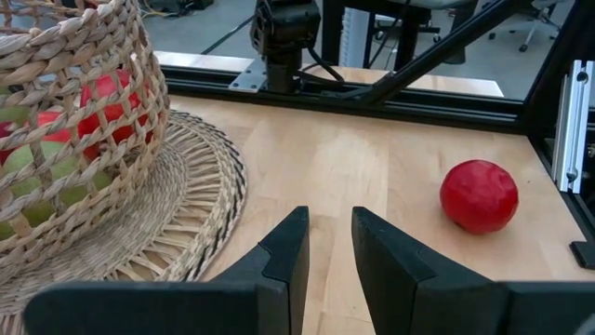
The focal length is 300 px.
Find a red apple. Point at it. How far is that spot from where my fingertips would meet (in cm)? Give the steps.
Where the fingertips would meet: pixel (327, 223), depth ≈ 11.0 cm
Red apple: pixel (478, 190), depth ≈ 26.2 cm
Ahead = object depth - fingertip depth = 26.2 - 11.0 = 15.2 cm
Right of the fingertips ≈ 14.7 cm
Down from the fingertips ≈ -0.2 cm
Distance = √(ahead² + right² + down²) = √(15.2² + 14.7² + (-0.2)²) = 21.1 cm
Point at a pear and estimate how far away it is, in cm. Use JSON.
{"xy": [38, 212], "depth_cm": 19.5}
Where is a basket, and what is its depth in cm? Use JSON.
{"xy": [81, 75], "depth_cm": 18.4}
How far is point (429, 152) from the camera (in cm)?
38.1
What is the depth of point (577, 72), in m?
0.335
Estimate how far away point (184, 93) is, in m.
0.503
